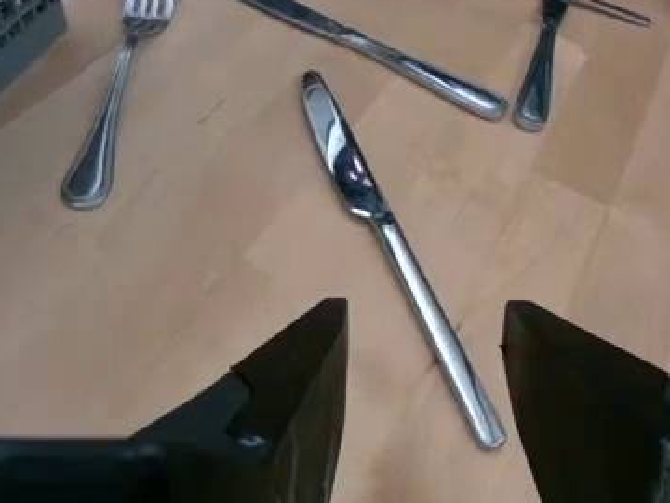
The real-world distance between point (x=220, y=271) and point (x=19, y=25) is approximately 0.173 m.
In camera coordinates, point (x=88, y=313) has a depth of 0.250 m.
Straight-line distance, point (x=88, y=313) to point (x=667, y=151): 0.321 m.
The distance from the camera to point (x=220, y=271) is 0.268 m.
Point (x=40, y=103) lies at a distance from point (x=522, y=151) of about 0.258 m.
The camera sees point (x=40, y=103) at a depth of 0.311 m.
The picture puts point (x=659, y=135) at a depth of 0.352 m.
